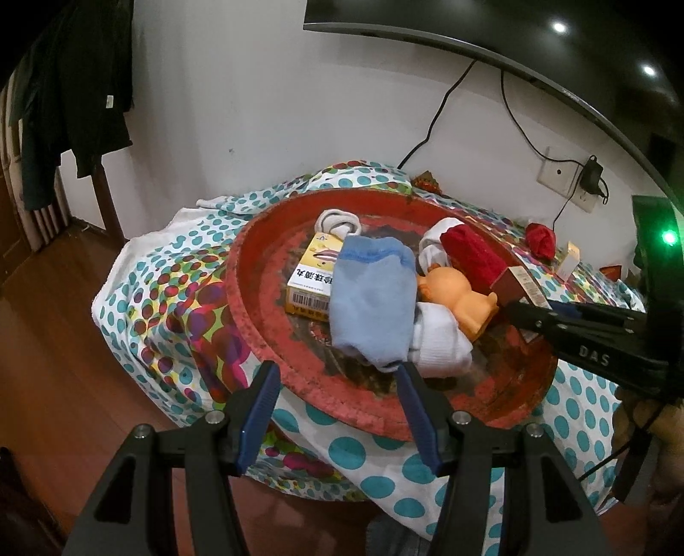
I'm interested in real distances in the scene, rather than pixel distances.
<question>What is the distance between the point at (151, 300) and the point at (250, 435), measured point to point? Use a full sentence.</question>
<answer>The 3D distance between the point at (151, 300) and the point at (250, 435) comes to 0.377 metres.</answer>
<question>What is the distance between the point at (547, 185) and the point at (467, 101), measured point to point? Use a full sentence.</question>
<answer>The 3D distance between the point at (547, 185) and the point at (467, 101) comes to 0.242 metres.</answer>
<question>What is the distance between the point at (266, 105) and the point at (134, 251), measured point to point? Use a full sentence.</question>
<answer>The 3D distance between the point at (266, 105) and the point at (134, 251) comes to 0.445 metres.</answer>
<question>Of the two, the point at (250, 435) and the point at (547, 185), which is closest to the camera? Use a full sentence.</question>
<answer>Comparing the point at (250, 435) and the point at (547, 185), the smaller distance from the camera belongs to the point at (250, 435).</answer>
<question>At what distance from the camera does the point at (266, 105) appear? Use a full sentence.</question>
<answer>The point at (266, 105) sits 0.485 metres from the camera.</answer>
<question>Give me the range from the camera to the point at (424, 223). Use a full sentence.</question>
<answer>From the viewpoint of this photo, the point at (424, 223) is 0.353 metres away.</answer>
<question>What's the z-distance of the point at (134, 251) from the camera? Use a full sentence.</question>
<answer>The point at (134, 251) is at a depth of 0.431 metres.</answer>
